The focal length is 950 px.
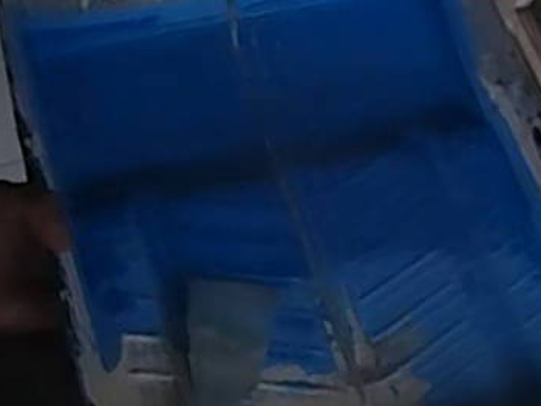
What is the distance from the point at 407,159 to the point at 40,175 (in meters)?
0.223

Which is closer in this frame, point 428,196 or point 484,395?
point 484,395

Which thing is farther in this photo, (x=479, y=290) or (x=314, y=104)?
(x=314, y=104)

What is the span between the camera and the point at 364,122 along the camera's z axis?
614 mm

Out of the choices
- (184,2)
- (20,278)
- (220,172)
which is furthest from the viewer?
(184,2)

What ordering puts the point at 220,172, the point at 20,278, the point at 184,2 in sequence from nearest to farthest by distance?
the point at 20,278
the point at 220,172
the point at 184,2

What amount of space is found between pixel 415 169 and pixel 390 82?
3.05 inches

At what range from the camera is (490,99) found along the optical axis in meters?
0.601

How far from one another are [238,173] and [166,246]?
60mm

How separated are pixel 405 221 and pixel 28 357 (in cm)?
23.5

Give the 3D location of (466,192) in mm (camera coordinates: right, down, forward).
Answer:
(117, -6, 580)

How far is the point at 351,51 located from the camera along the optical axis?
641mm

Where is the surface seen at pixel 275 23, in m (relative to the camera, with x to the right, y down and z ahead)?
(0.003, -0.118, 0.638)

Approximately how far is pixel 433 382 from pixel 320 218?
11.3cm

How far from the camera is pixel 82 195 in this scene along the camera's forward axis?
22.16 inches

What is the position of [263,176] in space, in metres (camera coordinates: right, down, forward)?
(-0.004, -0.015, 0.552)

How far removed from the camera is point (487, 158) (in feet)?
1.948

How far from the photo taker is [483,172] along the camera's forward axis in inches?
23.17

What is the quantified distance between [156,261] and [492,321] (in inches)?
7.56

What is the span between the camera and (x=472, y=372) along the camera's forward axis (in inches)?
20.55

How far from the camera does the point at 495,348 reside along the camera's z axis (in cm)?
52.9

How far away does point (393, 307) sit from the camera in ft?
1.765
